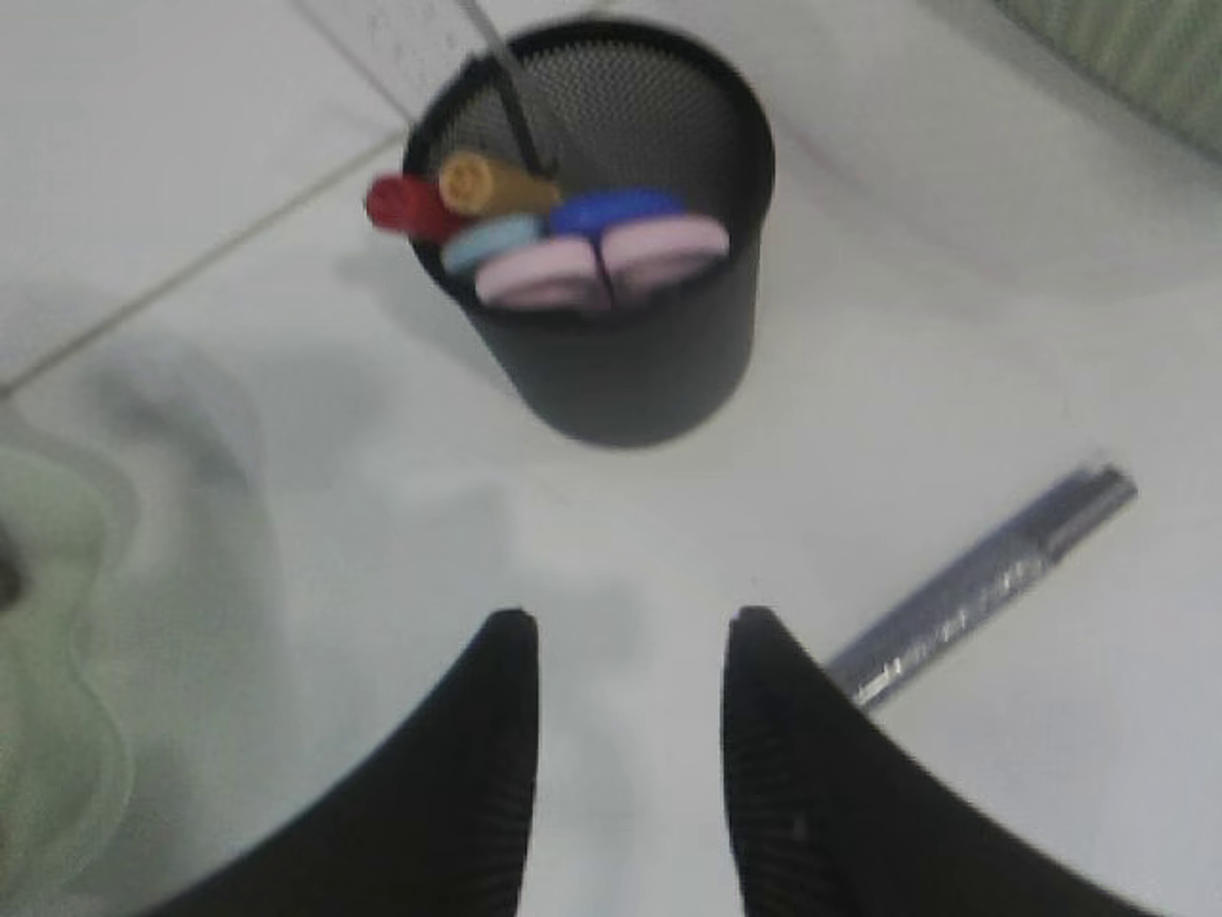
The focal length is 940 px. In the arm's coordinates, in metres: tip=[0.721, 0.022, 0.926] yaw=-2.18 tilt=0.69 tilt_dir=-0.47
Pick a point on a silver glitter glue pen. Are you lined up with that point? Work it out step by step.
Silver glitter glue pen: at (1033, 543)
Spot straight below the gripper: (683, 708)
Gap right in the picture ≈ 0.098 m
Gap up in the picture ≈ 0.044 m
Picture right, in the arm's axes = (cos(yaw), sin(yaw)) = (cos(-2.18), sin(-2.18)) = (-0.572, -0.820)
Picture up, in the arm's axes = (-sin(yaw), cos(yaw)) = (0.820, -0.572)
Move = gap right × picture right + gap up × picture up = 0.098 × (-0.572, -0.820) + 0.044 × (0.820, -0.572) = (-0.020, -0.106) m
Goal = tip + move = (0.721, 0.022) + (-0.020, -0.106) = (0.701, -0.084) m
Length of the move = √((-0.020)² + (-0.106)²) = 0.108 m
Lined up (within 0.02 m)? 0.108 ≥ 0.02, so no
